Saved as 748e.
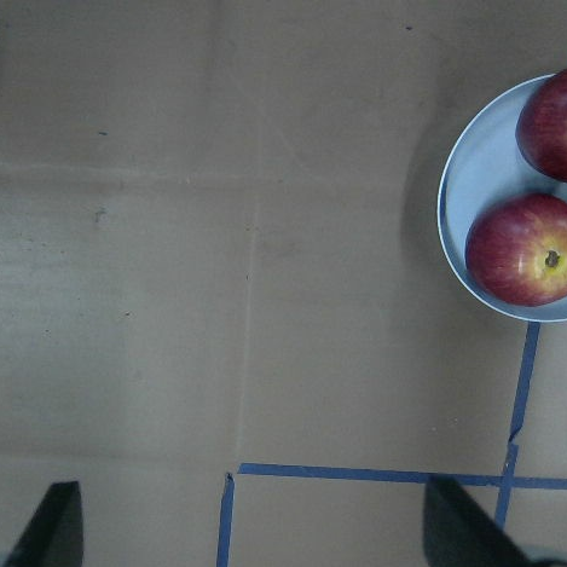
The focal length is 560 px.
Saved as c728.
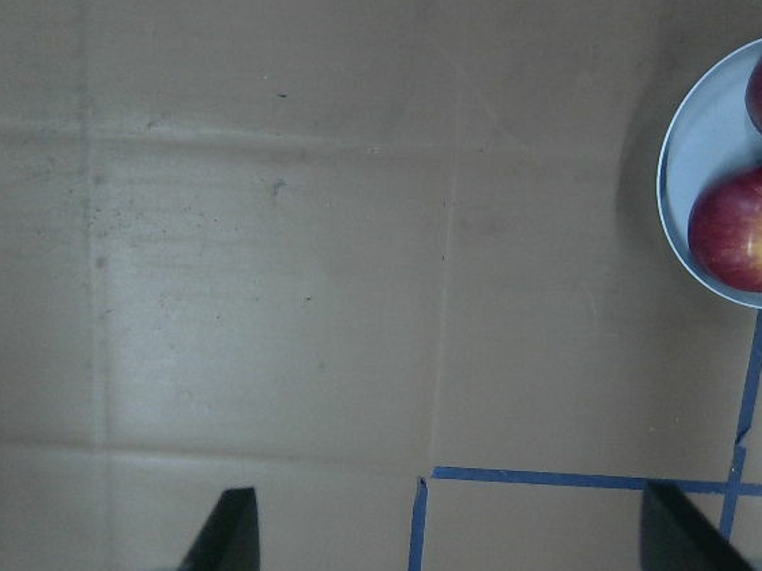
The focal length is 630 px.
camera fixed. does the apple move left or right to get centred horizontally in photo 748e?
Left
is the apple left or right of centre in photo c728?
Right
